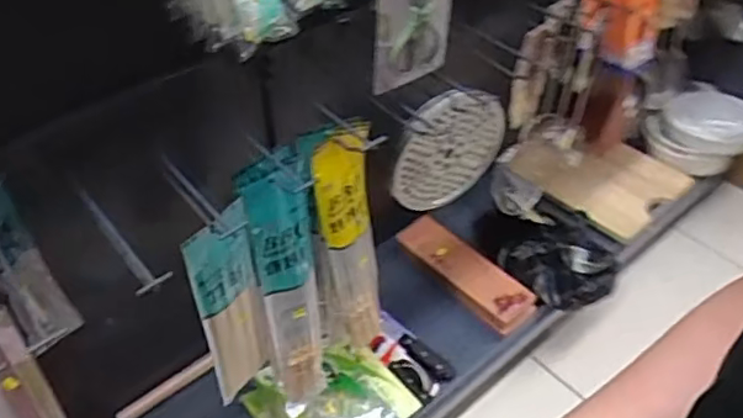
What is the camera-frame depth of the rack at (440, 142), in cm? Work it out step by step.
Edges: (445, 91), (444, 206)
Physical size parallel to the image plane ≈ 18.8 cm
Size in the image = √((445 − 444)² + (206 − 91)²) = 115 px
Focal length ≈ 690 px
Distance = focal length × physical size ÷ size in the image = 690 × 18.8 ÷ 115 = 112.8 cm
